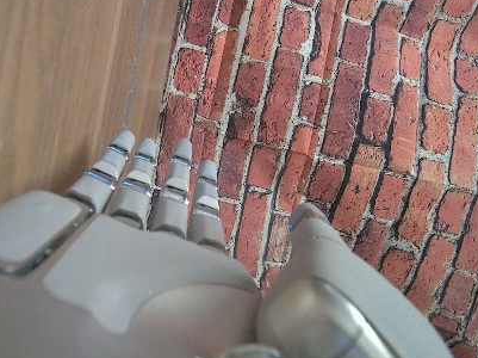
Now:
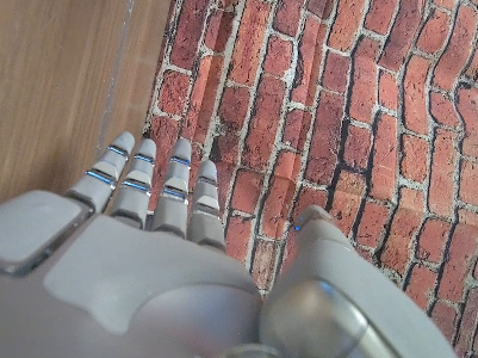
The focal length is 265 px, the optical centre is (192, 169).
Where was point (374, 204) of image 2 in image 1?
[393, 177]
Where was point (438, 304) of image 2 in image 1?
[455, 275]
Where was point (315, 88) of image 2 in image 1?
[333, 61]
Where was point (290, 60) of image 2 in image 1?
[307, 32]
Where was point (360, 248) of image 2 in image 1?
[377, 221]
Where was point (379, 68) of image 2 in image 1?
[401, 36]
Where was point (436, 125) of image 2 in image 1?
[461, 94]
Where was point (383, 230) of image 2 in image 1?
[401, 203]
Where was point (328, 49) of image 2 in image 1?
[347, 18]
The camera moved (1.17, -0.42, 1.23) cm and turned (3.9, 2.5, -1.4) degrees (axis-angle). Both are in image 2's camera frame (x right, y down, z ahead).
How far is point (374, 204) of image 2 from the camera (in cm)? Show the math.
Same point in image 1: (393, 177)
Lens distortion: small
With the camera's turn undone = (393, 177) rotated by (-3.9, -2.5, 1.4) degrees = (376, 199)
Shift in y = 199 - 204 = -5 px, too small to triangulate
Depth ~ 56.3 cm
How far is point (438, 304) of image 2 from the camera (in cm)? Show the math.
Same point in image 1: (455, 275)
Lens distortion: small, but non-square pixels can throw off triangulation
Depth ~ 57.8 cm
